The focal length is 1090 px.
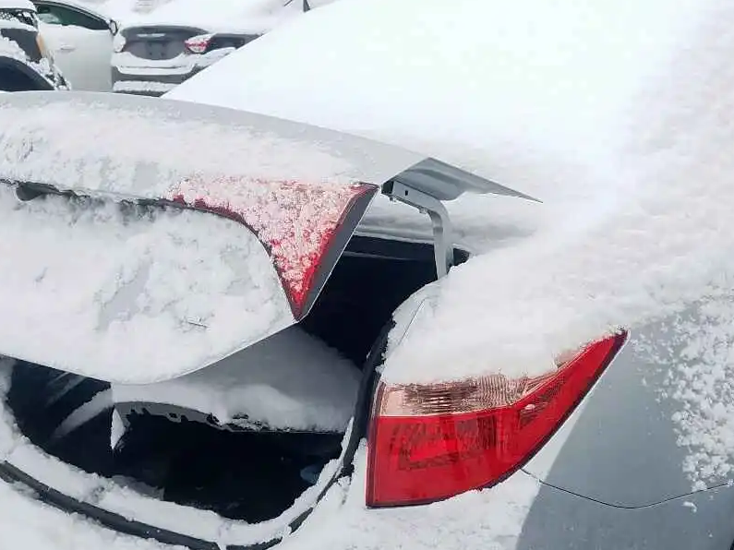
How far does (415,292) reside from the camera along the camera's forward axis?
71.0 inches

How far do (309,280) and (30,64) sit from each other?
688cm

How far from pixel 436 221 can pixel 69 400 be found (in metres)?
1.16

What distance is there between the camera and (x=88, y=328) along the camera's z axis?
1.76 meters

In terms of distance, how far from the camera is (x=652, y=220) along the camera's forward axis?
1.91m

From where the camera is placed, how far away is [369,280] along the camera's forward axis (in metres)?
2.16

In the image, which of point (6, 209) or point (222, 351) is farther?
point (6, 209)

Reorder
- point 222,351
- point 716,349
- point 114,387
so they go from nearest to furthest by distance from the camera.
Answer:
point 222,351, point 716,349, point 114,387

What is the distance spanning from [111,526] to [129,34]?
971 centimetres

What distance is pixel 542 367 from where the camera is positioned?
1646 mm

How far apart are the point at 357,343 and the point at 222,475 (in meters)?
0.37

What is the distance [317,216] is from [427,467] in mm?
408

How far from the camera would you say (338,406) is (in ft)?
6.58

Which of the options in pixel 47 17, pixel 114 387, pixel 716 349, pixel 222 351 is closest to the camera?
pixel 222 351

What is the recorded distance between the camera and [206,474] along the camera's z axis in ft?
7.10

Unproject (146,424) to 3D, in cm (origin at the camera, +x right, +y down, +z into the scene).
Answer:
(-47, 32, 236)

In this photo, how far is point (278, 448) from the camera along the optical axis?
7.04 ft

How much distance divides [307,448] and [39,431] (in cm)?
66

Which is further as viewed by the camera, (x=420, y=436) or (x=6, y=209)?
(x=6, y=209)

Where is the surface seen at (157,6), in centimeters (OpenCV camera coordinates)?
(-235, -302, 1308)

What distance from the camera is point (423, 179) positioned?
173 centimetres

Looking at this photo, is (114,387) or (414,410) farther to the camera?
(114,387)

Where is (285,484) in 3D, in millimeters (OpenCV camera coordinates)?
(-151, 391, 2027)
